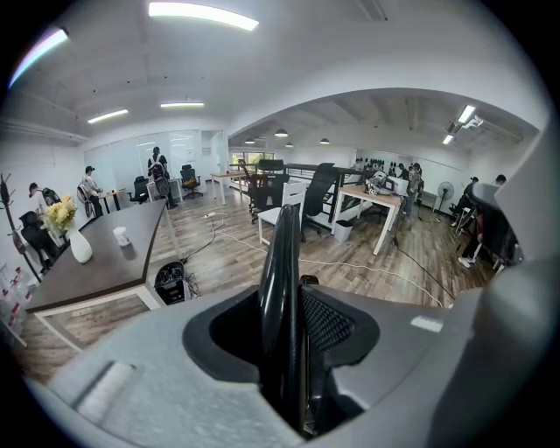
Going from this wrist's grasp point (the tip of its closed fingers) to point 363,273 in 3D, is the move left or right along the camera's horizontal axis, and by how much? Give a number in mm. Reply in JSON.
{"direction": "right", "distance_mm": 957}

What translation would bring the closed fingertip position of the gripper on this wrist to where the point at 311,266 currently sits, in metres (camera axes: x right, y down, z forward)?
(0.361, 0.467, 1.331)

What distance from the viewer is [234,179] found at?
600.4 centimetres

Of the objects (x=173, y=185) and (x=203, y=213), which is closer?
(x=203, y=213)

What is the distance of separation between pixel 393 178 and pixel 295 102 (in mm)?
2211

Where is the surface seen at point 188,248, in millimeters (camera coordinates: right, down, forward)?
(-1274, 397, 1638)

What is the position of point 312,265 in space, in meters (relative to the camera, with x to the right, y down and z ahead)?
(0.391, 0.514, 1.449)

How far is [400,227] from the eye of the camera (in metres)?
2.338

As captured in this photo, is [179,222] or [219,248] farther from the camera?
[179,222]

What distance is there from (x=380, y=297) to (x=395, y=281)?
35.8 cm

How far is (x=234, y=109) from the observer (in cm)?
387.4

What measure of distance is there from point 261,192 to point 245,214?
38.87 inches

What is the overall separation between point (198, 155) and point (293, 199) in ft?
15.949

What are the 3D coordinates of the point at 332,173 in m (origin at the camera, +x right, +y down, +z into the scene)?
(0.816, -0.714, 1.847)

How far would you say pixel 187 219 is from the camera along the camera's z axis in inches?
99.47

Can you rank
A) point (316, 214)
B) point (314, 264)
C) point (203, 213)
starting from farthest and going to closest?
point (203, 213) > point (316, 214) > point (314, 264)

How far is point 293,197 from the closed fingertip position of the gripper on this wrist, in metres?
1.316

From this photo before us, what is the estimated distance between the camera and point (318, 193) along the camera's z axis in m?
1.965

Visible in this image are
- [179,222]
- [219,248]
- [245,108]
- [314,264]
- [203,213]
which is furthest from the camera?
[245,108]

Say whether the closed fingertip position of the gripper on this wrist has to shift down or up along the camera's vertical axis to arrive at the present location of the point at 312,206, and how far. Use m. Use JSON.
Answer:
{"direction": "up", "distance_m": 0.269}

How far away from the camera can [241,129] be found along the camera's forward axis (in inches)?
150.95

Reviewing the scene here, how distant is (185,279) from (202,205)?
2838 millimetres

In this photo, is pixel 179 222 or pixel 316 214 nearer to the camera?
pixel 316 214

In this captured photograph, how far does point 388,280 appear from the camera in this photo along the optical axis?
1157 mm

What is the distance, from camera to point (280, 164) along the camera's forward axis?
1.690 metres

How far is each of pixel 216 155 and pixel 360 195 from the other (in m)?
5.580

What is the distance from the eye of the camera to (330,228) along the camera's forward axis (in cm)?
216.6
